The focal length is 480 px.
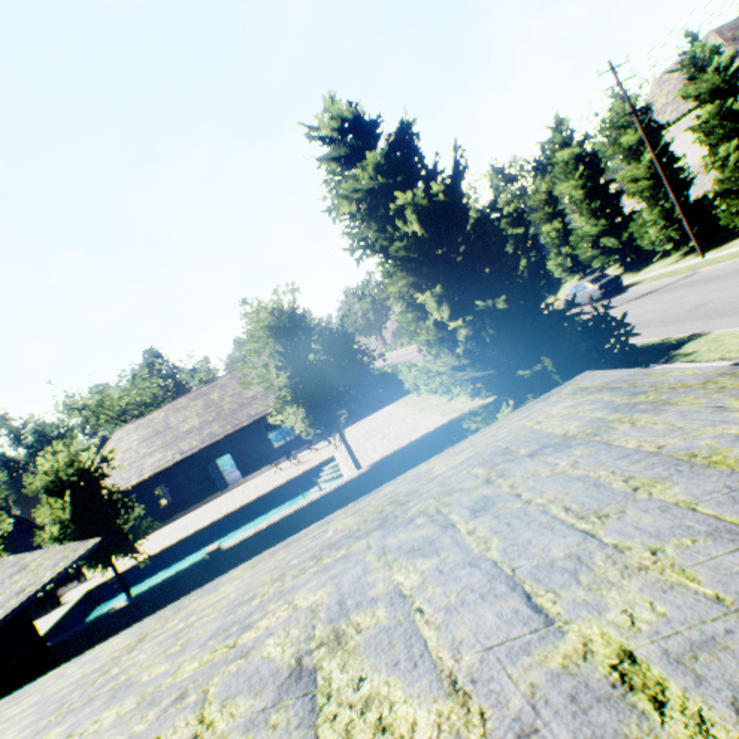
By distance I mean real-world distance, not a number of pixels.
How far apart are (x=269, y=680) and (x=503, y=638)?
29.6 inches

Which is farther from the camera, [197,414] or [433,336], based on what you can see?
[197,414]

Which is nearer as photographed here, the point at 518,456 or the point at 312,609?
the point at 312,609

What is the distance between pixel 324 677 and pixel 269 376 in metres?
15.6

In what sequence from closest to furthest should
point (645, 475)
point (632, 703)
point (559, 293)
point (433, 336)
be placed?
1. point (632, 703)
2. point (645, 475)
3. point (433, 336)
4. point (559, 293)

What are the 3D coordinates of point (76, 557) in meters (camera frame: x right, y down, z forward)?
(-5.63, 3.62, 8.96)

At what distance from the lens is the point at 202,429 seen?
3581 cm

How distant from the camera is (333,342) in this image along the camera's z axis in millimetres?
16609

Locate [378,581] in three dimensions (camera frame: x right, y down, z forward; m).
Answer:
(0.03, 0.88, 1.97)

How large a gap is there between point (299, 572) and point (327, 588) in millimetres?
858

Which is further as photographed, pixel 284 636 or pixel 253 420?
pixel 253 420

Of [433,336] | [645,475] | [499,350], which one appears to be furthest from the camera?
[433,336]

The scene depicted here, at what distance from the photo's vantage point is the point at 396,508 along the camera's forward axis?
10.7 ft

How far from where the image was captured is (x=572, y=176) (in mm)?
35240

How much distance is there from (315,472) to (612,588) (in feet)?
83.0

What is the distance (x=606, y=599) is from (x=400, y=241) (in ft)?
36.0

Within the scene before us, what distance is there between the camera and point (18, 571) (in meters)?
8.74

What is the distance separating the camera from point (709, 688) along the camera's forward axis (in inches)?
41.3

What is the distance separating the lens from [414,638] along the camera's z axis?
1.52 meters

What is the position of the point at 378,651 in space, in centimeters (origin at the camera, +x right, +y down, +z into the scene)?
(3, 89, 150)

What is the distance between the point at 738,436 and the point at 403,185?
9816mm

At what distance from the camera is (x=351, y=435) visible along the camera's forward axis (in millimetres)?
29703

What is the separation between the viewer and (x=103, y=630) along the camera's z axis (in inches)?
586
